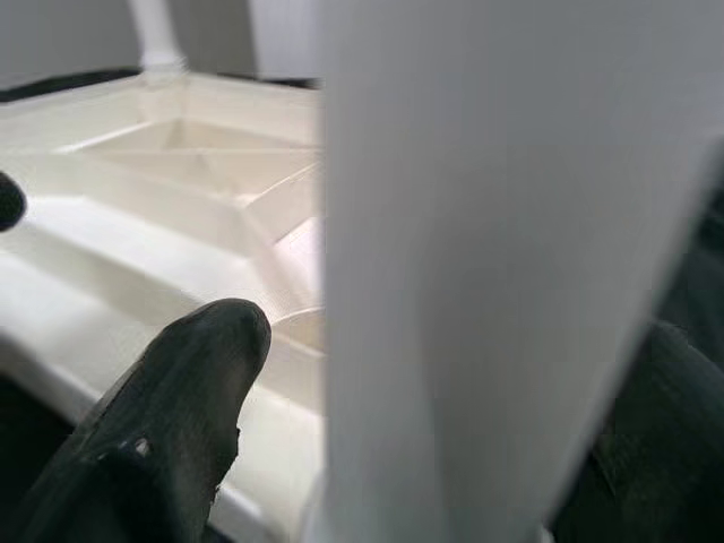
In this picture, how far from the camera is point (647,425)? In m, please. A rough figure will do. 0.07 meters from the camera.
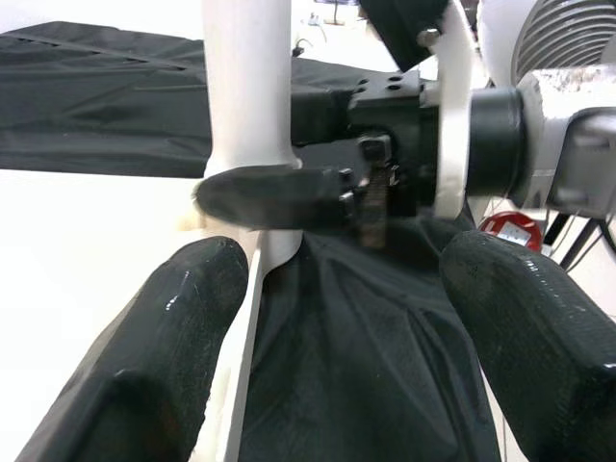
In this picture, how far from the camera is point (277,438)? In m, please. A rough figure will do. 0.14 meters from the camera.
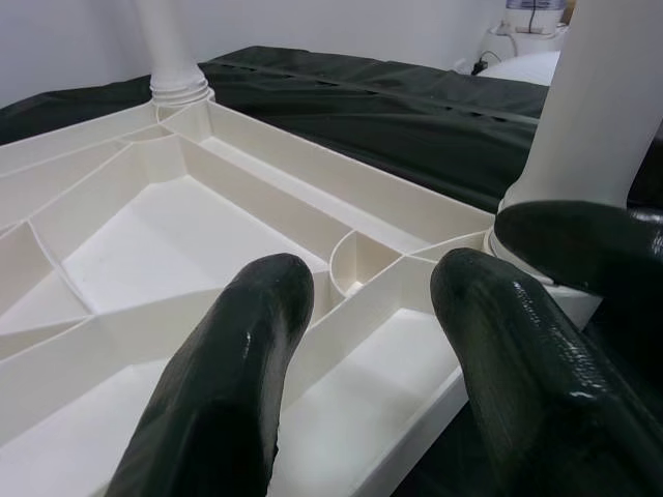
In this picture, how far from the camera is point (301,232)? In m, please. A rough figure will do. 0.24 meters from the camera.
